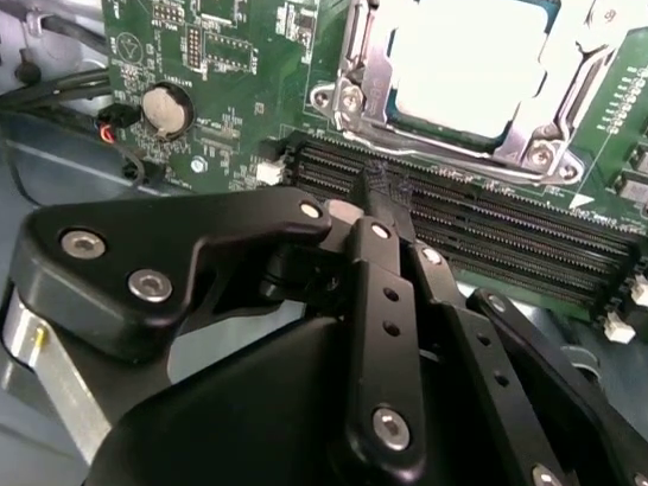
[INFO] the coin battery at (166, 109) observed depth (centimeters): 19.8
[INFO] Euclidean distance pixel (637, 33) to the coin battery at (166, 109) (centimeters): 17.1
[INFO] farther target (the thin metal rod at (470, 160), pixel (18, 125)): pixel (18, 125)
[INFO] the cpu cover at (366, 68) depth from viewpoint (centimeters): 16.0
